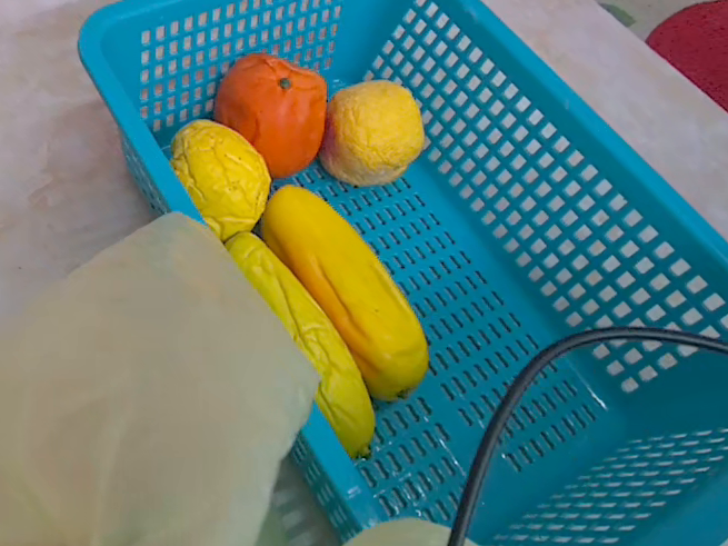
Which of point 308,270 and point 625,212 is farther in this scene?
point 625,212

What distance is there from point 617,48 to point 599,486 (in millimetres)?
397

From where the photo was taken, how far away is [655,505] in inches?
15.99

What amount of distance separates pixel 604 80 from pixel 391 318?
1.153 ft

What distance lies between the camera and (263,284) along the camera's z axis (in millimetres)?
424

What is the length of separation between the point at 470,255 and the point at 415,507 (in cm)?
16.7

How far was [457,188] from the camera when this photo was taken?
558 millimetres

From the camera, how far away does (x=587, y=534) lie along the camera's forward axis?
0.406 metres

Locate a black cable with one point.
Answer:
[612,337]

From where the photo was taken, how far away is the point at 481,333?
0.524 meters

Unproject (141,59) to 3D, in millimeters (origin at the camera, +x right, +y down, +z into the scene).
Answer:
(-134, -122, 438)

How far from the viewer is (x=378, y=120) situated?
19.49 inches

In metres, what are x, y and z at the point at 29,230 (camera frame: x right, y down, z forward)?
(-0.206, -0.021, 0.435)

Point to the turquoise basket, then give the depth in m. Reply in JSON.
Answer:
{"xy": [682, 513], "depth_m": 0.386}

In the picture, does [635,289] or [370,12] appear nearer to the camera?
[635,289]

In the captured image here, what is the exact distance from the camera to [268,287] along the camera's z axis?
0.424 metres

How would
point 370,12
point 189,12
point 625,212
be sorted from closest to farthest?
point 189,12
point 625,212
point 370,12

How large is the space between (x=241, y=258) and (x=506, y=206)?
0.191 meters

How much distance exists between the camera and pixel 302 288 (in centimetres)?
44.9
